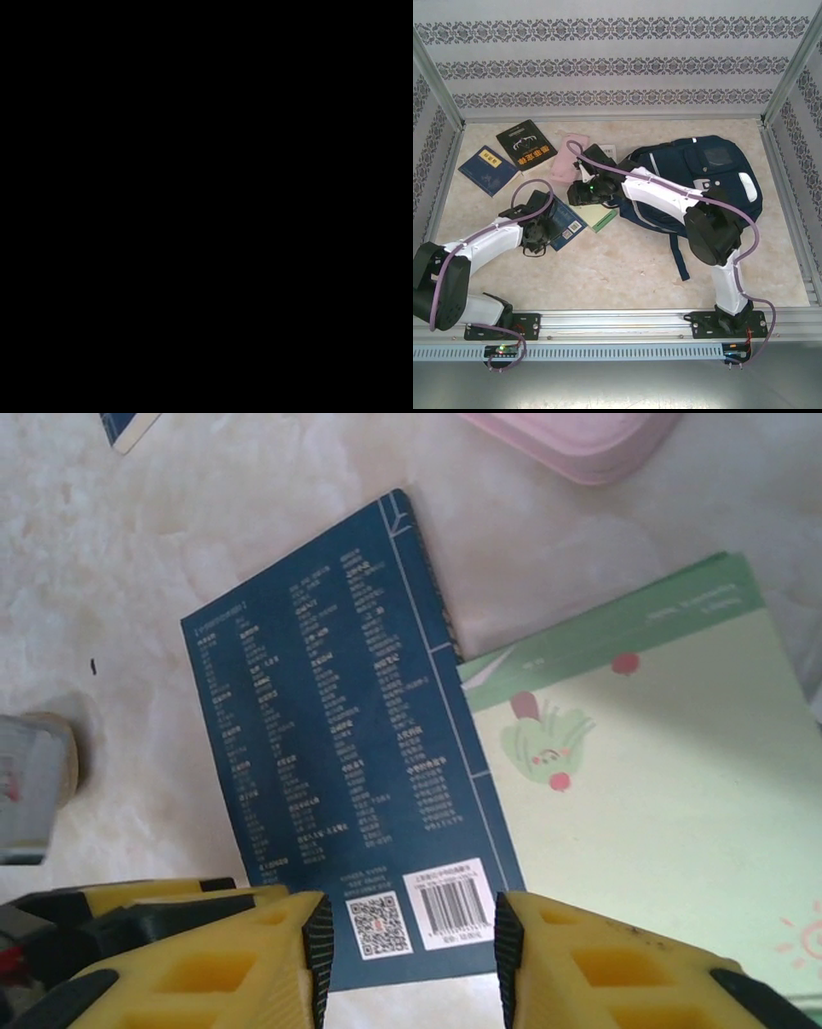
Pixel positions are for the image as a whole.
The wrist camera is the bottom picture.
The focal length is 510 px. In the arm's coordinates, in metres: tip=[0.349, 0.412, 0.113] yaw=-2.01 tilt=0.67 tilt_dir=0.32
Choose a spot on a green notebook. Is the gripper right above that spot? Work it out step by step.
Green notebook: pixel (642, 774)
Where the gripper would land: (539, 833)
Gap right in the picture ≈ 0.032 m
Gap up in the picture ≈ 0.021 m
Picture right, in the arm's axes = (cos(yaw), sin(yaw)) = (cos(-2.01), sin(-2.01)) = (-0.425, -0.905)
Picture up, in the arm's axes = (-sin(yaw), cos(yaw)) = (0.905, -0.425)
Move = gap right × picture right + gap up × picture up = 0.032 × (-0.425, -0.905) + 0.021 × (0.905, -0.425) = (0.005, -0.038) m
Goal = tip + move = (0.349, 0.412) + (0.005, -0.038) = (0.354, 0.374) m
Distance to move = √(0.005² + (-0.038)²) = 0.038 m
Lined up (within 0.02 m)? 0.038 ≥ 0.02, so no
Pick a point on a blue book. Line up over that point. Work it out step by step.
Blue book: pixel (341, 761)
Where the gripper would land: (539, 833)
Gap right in the picture ≈ -0.082 m
Gap up in the picture ≈ 0.022 m
Picture right, in the arm's axes = (cos(yaw), sin(yaw)) = (cos(-2.01), sin(-2.01)) = (-0.425, -0.905)
Picture up, in the arm's axes = (-sin(yaw), cos(yaw)) = (0.905, -0.425)
Move = gap right × picture right + gap up × picture up = -0.082 × (-0.425, -0.905) + 0.022 × (0.905, -0.425) = (0.055, 0.065) m
Goal = tip + move = (0.349, 0.412) + (0.055, 0.065) = (0.404, 0.477) m
Distance to move = √(0.055² + 0.065²) = 0.085 m
Lined up before moving (within 0.02 m)? 0.085 ≥ 0.02, so no
